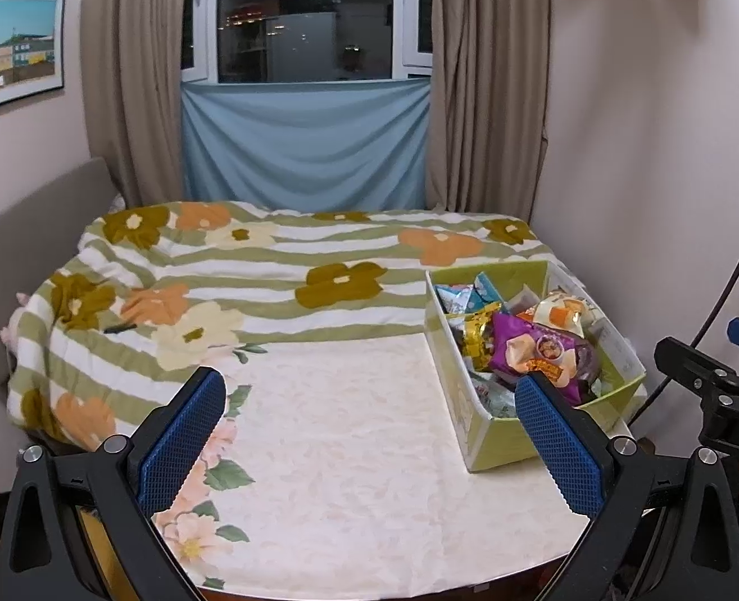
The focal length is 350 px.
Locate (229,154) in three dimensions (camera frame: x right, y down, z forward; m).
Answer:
(-0.699, -0.710, 1.503)

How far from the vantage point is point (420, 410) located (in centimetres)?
48.1

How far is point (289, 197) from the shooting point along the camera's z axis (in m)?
1.666

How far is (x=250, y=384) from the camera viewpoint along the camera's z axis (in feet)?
1.683

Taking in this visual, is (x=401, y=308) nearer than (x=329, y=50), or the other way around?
(x=401, y=308)

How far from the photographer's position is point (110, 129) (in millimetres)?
1136

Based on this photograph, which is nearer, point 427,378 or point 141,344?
point 427,378

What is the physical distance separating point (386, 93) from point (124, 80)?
1.235 m

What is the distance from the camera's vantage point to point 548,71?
115.9 cm

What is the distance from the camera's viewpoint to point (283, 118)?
1.439 meters

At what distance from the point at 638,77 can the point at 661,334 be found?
0.825 meters

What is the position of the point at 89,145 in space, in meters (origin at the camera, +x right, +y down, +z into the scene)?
(-1.392, -0.721, 1.154)

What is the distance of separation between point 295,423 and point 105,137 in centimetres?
164.0

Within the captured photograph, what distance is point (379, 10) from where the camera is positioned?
3.897 ft

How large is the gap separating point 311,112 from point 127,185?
0.973 metres

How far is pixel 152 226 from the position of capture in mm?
1135

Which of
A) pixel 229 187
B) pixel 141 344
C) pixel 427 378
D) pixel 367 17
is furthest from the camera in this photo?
pixel 229 187

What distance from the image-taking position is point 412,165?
63.83 inches

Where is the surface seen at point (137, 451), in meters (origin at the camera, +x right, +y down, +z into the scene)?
(-0.057, 0.039, 0.066)

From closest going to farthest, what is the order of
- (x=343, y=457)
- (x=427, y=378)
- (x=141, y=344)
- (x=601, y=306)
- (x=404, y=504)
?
(x=404, y=504)
(x=343, y=457)
(x=427, y=378)
(x=141, y=344)
(x=601, y=306)

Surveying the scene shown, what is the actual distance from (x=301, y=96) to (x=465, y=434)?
1544mm

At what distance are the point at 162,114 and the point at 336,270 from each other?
1.077 m

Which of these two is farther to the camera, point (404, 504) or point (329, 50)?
point (329, 50)
